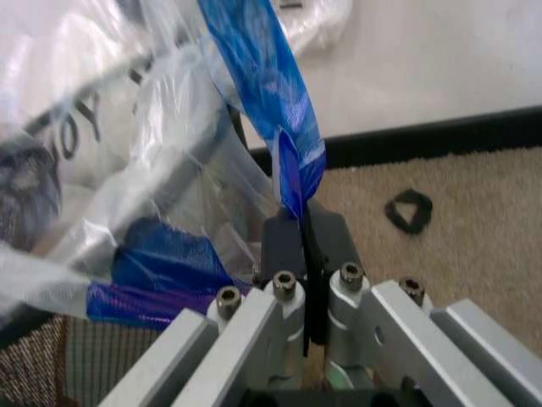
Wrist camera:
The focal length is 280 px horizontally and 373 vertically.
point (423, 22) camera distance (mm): 358
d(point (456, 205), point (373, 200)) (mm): 111
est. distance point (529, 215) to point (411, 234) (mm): 140
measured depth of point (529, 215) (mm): 347
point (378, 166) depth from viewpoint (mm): 474
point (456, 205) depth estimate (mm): 388
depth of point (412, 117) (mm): 427
